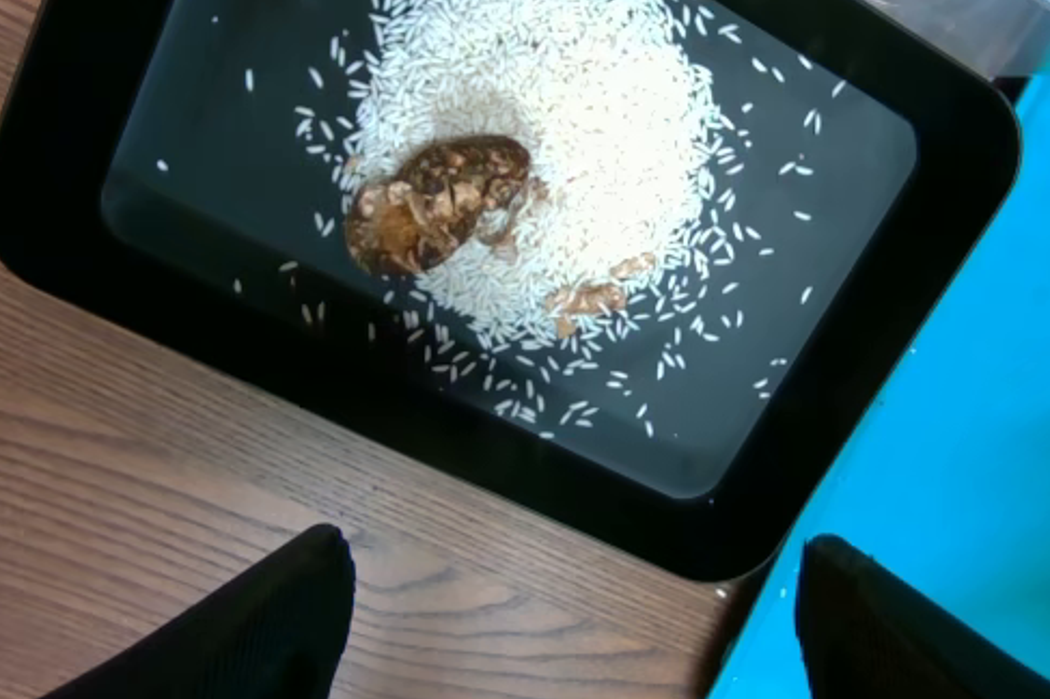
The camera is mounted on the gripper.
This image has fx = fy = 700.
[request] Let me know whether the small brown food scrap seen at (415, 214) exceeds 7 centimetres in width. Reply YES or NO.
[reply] NO
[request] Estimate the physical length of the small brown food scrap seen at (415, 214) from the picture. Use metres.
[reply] 0.066 metres
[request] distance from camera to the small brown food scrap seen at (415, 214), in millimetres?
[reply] 221 millimetres
